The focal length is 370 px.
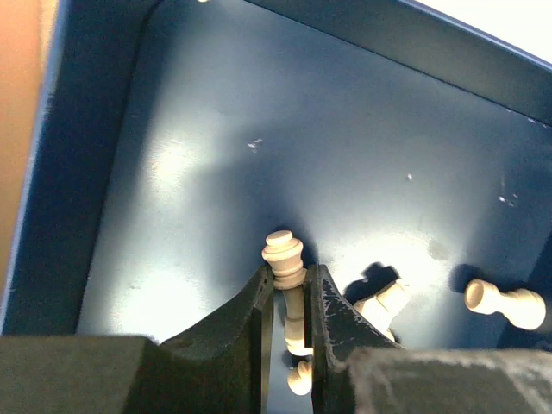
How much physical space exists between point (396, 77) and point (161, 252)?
0.368ft

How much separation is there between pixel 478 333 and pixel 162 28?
0.599 feet

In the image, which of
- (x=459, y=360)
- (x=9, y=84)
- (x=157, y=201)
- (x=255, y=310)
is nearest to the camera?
(x=459, y=360)

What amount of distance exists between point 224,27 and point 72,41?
0.06m

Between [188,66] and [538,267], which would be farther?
[538,267]

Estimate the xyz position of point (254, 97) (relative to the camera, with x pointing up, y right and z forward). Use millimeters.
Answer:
(40, -7, 136)

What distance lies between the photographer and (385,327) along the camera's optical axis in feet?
0.49

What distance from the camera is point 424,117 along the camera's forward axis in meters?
0.14

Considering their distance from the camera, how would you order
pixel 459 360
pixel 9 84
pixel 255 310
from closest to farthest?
pixel 459 360
pixel 255 310
pixel 9 84

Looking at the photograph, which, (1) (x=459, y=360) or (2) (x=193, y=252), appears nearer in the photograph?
(1) (x=459, y=360)

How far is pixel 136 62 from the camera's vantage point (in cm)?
13.1

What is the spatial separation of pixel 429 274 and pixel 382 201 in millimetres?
41

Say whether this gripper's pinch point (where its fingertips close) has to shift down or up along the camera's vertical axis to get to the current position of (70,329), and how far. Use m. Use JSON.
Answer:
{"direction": "down", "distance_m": 0.020}

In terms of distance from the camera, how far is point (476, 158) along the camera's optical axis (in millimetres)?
145

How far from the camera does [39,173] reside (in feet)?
0.28

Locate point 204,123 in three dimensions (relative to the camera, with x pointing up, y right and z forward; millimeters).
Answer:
(30, -25, 138)

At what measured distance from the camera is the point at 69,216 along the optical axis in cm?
11.1

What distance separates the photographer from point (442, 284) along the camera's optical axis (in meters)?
0.16

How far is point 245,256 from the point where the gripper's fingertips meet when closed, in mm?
22

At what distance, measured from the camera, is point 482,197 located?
149mm

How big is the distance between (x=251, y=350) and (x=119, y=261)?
0.10 meters

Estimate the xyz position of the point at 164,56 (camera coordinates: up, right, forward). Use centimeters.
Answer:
(5.1, -3.8, 13.2)

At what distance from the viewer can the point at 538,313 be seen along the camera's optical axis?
0.15 m

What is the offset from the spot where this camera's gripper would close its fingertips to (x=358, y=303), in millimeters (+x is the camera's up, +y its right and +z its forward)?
(-14, 26, 6)

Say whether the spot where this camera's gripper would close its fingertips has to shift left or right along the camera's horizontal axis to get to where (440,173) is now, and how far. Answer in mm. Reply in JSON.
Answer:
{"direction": "right", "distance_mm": 59}

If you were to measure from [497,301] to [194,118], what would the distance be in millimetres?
143

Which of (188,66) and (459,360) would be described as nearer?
(459,360)
